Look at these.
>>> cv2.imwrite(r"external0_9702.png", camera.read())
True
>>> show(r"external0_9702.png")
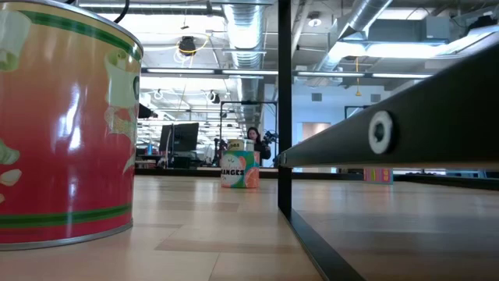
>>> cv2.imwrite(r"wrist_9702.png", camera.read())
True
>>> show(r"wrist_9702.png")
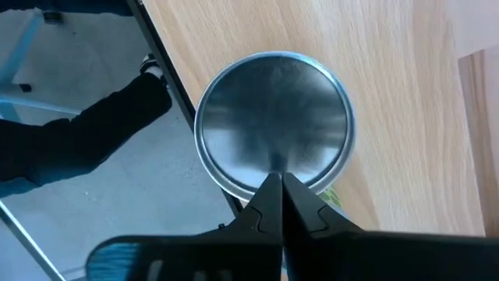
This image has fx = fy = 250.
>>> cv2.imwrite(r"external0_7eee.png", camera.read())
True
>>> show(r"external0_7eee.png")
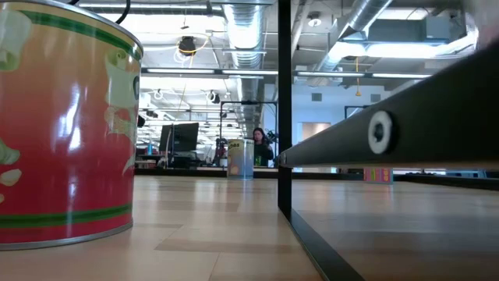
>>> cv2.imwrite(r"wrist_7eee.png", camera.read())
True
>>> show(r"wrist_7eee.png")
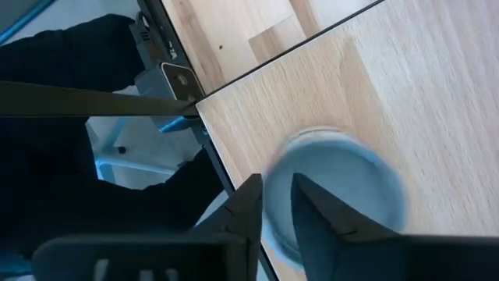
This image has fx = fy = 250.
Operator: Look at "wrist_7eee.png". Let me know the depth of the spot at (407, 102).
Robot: about 13.6 cm
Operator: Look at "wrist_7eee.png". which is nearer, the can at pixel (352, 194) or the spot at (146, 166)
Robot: the can at pixel (352, 194)
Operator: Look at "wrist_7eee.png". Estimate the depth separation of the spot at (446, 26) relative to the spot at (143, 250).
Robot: about 9.3 cm
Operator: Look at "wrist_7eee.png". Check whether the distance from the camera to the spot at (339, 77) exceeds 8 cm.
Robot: yes
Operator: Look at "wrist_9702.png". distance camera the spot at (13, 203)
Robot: about 111.7 cm
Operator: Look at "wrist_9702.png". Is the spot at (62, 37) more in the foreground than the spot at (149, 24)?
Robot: no
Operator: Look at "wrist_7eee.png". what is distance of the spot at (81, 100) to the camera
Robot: about 10.5 cm
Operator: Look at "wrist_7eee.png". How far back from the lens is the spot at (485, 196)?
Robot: about 13.4 cm
